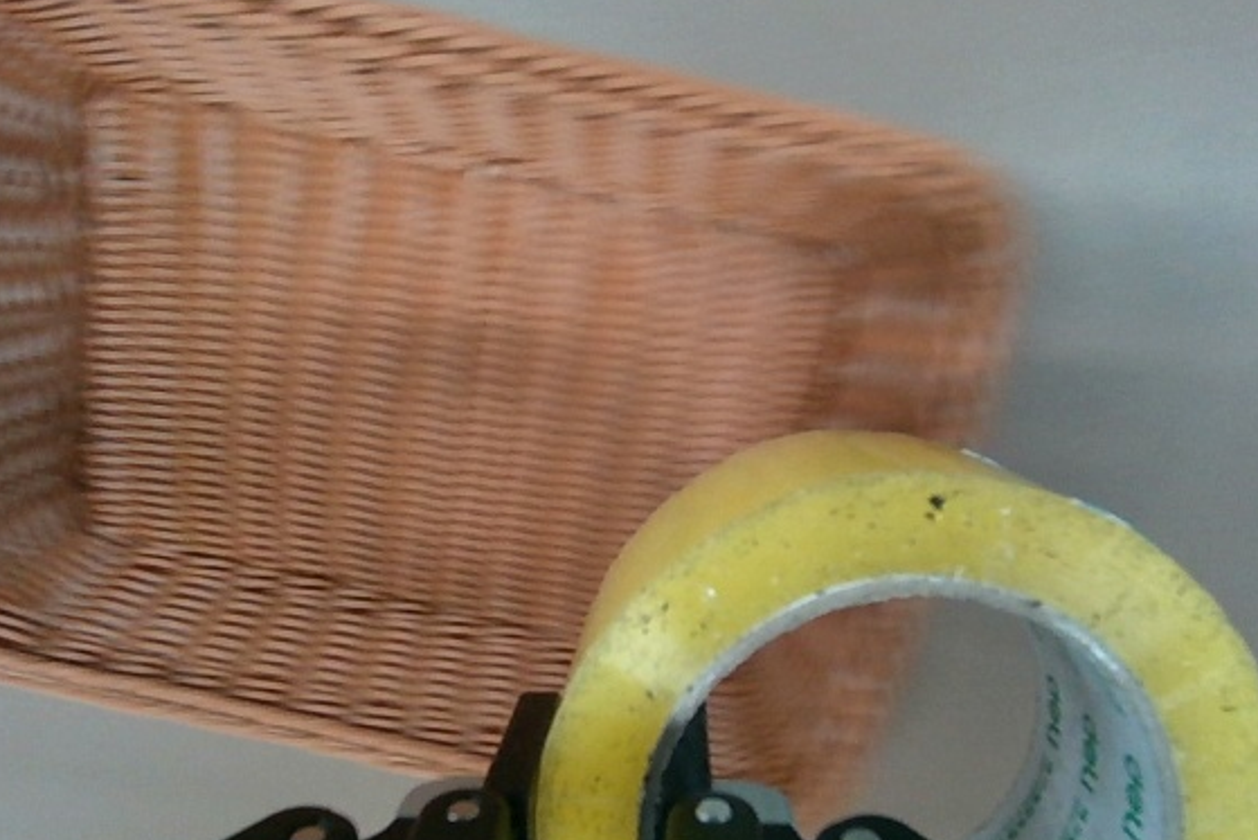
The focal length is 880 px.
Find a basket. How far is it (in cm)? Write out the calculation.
Position in the image: (349, 307)
Edges: (326, 748), (493, 33)
Size in the image = √((493 − 326)² + (748 − 33)²) = 734 px
True size ≈ 24.6 cm
Depth = focal length × true size / size in the image = 880 × 24.6 / 734 = 29.5 cm
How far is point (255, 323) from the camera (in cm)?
32.9
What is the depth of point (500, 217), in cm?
31.5
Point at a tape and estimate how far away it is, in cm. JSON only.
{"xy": [1139, 829], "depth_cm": 13.5}
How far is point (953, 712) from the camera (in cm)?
37.0
